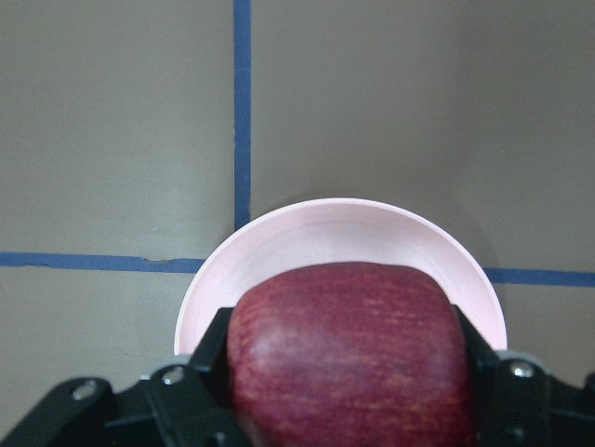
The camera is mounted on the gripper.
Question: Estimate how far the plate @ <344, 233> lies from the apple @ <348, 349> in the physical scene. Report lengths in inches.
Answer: 6.1

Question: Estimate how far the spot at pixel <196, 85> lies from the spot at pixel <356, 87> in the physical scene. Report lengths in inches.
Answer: 3.7

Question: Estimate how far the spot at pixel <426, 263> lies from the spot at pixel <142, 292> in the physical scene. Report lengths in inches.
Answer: 7.1

